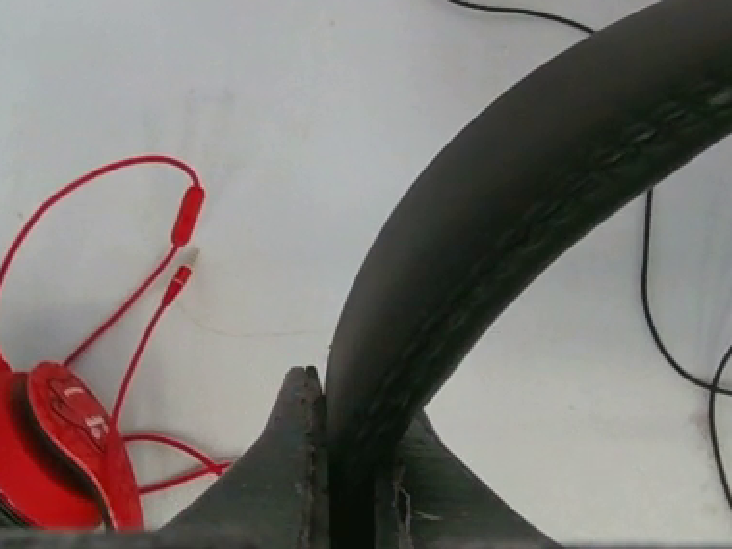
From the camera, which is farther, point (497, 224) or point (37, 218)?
point (37, 218)

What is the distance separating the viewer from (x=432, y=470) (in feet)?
0.321

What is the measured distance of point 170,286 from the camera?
0.422 meters

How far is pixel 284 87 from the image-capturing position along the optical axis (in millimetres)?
457

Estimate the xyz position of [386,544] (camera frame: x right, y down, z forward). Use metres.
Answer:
(0.002, 0.026, 0.080)

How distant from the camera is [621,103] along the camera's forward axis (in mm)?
86

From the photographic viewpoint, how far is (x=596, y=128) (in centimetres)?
8.6

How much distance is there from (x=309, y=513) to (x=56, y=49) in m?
0.453

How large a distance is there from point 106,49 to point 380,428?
431 mm

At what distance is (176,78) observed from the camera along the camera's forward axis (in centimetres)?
46.4

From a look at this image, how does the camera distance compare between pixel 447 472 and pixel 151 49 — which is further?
pixel 151 49

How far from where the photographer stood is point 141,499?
40.6cm

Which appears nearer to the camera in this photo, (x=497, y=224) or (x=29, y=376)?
(x=497, y=224)

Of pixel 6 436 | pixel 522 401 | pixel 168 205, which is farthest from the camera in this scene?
pixel 168 205

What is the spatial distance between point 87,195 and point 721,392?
13.43 inches

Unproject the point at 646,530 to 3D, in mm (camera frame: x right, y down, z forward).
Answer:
(131, 120, 382)

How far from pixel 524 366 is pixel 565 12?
0.642 ft

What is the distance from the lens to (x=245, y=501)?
8.8 centimetres

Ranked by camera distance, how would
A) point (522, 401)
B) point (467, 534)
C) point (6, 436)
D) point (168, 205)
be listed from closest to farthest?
1. point (467, 534)
2. point (6, 436)
3. point (522, 401)
4. point (168, 205)

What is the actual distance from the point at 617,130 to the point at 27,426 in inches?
12.43

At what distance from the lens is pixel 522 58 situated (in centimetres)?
44.8

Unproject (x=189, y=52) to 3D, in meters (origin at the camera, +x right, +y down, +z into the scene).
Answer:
(-0.099, -0.124, 0.468)

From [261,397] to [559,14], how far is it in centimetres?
26.0
